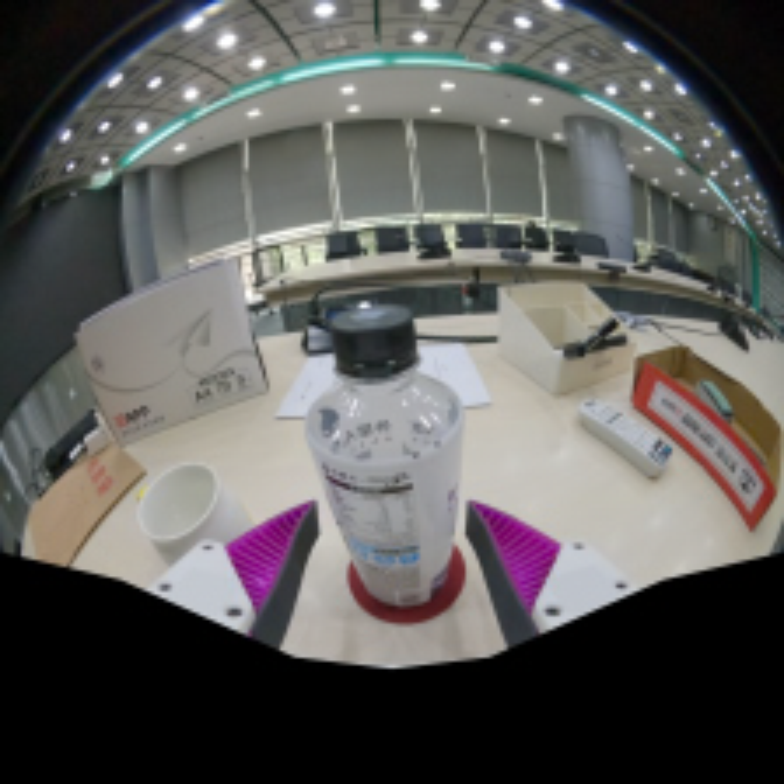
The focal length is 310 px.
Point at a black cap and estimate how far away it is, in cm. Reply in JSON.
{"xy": [372, 341], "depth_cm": 9.8}
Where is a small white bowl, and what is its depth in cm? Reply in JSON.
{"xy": [180, 502], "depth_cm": 20.4}
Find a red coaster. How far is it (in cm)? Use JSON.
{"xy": [407, 614], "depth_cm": 17.2}
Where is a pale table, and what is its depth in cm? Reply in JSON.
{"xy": [526, 449], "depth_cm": 31.1}
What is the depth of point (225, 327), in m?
0.399
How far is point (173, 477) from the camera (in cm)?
19.9
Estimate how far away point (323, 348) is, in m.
0.597
